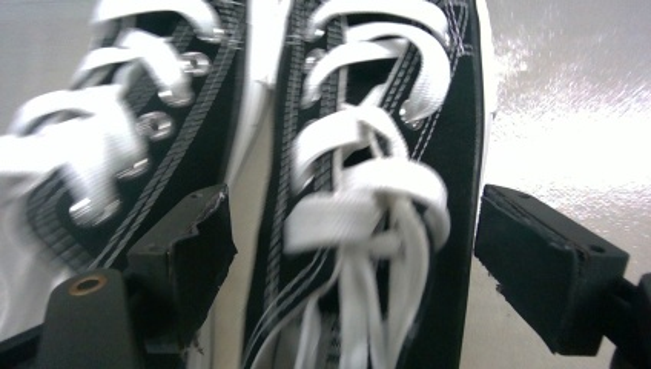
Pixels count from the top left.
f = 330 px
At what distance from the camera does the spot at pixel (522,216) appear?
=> 7.9 cm
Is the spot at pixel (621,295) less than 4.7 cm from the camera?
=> nope
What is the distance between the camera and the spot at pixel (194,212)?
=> 7.9 cm
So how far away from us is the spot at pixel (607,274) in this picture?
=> 6.4 cm
